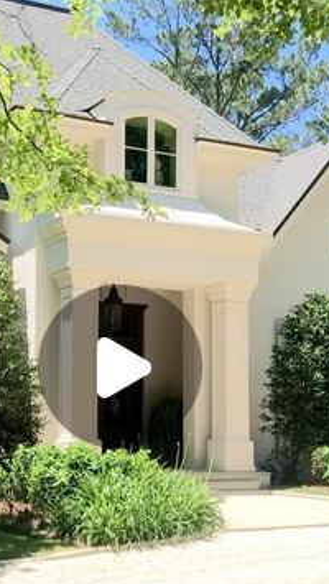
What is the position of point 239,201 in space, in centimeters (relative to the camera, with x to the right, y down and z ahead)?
(153, -185, 1798)

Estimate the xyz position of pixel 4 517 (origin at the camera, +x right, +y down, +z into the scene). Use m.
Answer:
(-2.06, 2.89, 10.72)

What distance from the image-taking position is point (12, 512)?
10920mm

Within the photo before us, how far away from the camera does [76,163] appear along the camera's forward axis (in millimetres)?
8673

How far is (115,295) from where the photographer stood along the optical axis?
49.5ft

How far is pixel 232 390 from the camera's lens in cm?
1498

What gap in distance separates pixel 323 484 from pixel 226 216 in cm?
528

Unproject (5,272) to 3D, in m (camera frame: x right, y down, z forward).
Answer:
(-2.49, -0.31, 13.36)

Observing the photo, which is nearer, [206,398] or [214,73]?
[206,398]

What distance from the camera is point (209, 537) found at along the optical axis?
31.5ft

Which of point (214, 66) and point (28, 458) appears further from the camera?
point (214, 66)

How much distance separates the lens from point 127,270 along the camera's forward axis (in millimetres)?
14111

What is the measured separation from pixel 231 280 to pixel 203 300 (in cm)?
85

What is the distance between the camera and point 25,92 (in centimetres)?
1620

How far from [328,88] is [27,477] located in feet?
83.5

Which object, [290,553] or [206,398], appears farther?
[206,398]

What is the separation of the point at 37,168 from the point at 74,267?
5.06m

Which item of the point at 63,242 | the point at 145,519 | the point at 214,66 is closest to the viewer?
the point at 145,519

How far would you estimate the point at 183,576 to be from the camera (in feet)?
24.8

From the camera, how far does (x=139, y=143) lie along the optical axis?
15401 mm

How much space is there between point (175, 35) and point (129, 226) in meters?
19.8

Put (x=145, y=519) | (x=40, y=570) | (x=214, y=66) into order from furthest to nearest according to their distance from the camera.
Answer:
(x=214, y=66)
(x=145, y=519)
(x=40, y=570)

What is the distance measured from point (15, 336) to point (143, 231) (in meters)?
2.87
